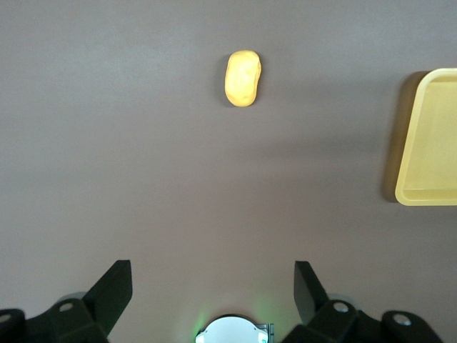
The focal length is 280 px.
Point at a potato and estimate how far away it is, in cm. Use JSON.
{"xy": [243, 78], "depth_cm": 44.1}
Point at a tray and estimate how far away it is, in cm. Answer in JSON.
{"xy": [428, 143], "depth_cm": 52.8}
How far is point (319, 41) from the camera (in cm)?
47.2
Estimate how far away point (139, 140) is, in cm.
53.4
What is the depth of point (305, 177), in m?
0.56
